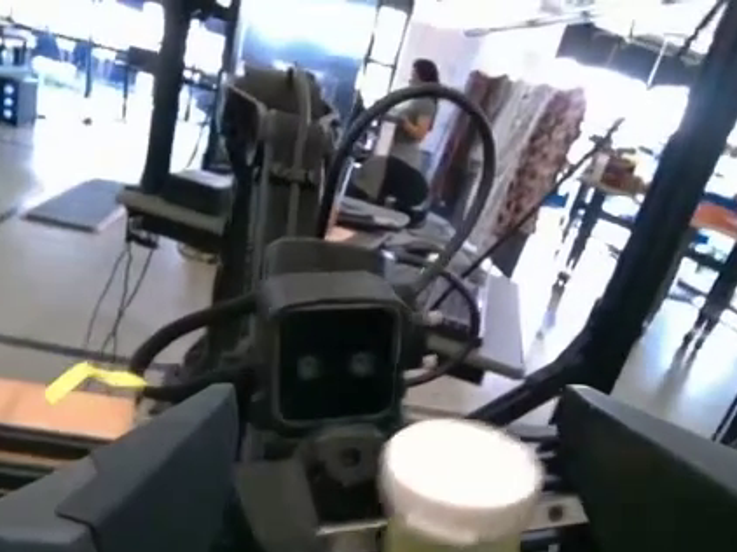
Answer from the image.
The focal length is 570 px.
Q1. Judging by the image, how wide do you think the white cap seen at x=461, y=470 is? (Unit: cm) Answer in JSON.
A1. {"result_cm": 2.7}

